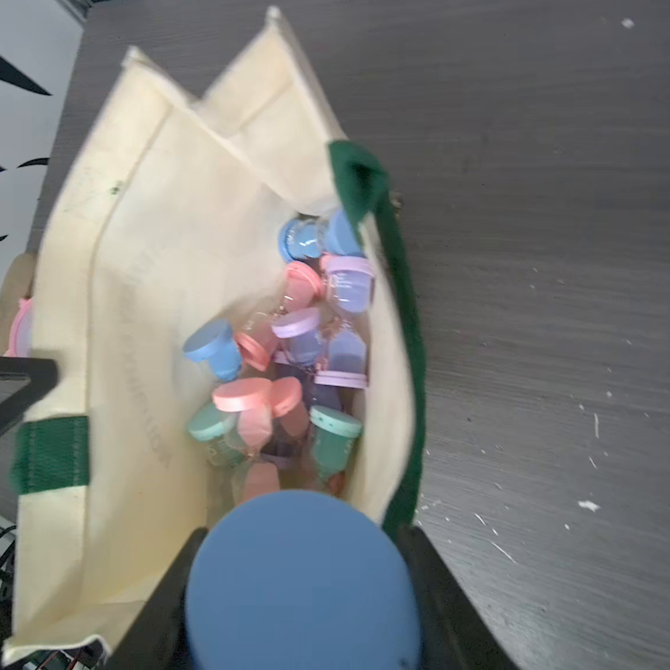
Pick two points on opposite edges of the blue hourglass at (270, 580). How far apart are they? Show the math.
True size ≈ 4.1 cm
Edges: (189, 580), (410, 580)
Apparent size = 410 - 189 = 221 px
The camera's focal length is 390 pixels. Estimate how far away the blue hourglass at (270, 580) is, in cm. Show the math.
Depth = focal length * true size / apparent size = 390 * 4.1 / 221 = 7.2 cm
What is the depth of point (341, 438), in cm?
30.3
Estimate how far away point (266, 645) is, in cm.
6.4
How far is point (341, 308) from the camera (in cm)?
33.0
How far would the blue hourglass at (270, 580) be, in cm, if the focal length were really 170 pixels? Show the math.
Depth = focal length * true size / apparent size = 170 * 4.1 / 221 = 3.2 cm
